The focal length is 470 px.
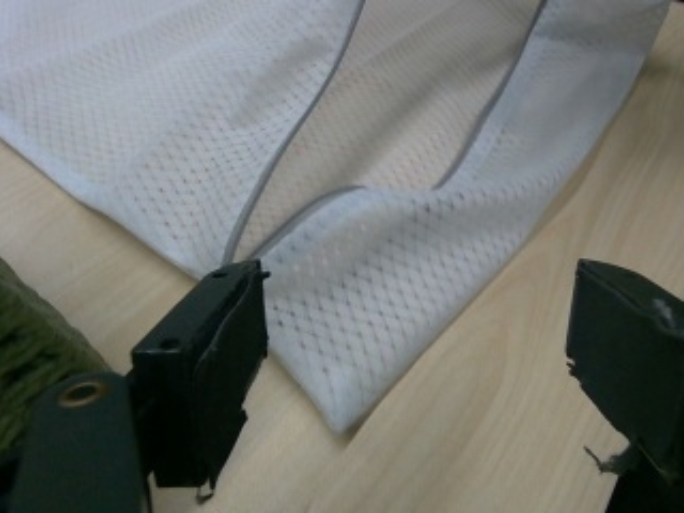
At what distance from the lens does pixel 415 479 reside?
0.533 feet

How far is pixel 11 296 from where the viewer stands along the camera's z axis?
0.383 feet

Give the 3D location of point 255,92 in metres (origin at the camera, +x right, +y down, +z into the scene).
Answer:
(-0.055, -0.105, 0.303)

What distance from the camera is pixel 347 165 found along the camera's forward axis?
0.260 metres

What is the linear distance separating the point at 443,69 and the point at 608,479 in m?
0.265

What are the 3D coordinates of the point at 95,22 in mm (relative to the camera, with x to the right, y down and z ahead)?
(-182, -174, 359)

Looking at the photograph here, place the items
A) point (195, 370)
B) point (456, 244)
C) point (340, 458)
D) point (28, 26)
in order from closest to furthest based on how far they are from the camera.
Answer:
point (195, 370) < point (340, 458) < point (456, 244) < point (28, 26)

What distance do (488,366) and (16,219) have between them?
0.784 feet

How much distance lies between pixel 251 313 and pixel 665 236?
22.9cm

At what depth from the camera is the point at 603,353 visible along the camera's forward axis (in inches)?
3.26

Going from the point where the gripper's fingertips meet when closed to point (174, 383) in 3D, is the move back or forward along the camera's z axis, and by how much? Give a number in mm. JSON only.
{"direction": "back", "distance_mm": 42}

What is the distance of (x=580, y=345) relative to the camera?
9.1cm

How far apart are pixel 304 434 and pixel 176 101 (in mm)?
224

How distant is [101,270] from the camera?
22.4cm

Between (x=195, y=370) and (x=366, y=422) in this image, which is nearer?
(x=195, y=370)

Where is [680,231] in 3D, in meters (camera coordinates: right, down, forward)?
(0.178, -0.013, 0.227)

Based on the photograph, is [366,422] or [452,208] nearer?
[366,422]

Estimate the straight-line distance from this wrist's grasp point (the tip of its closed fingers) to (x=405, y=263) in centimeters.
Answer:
10.5

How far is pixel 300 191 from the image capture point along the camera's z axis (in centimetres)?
24.8

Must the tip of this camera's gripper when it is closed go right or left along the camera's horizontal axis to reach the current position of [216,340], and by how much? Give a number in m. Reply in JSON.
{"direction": "left", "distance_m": 0.040}

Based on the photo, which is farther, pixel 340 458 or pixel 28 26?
pixel 28 26

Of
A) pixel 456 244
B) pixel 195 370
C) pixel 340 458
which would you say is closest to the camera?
pixel 195 370

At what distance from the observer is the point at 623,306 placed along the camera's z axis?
3.04 inches

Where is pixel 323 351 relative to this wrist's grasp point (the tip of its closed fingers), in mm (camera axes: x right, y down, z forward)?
(-27, 32, 81)

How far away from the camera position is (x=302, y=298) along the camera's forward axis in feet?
0.677

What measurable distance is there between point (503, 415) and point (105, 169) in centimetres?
23.7

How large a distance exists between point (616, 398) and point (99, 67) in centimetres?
35.5
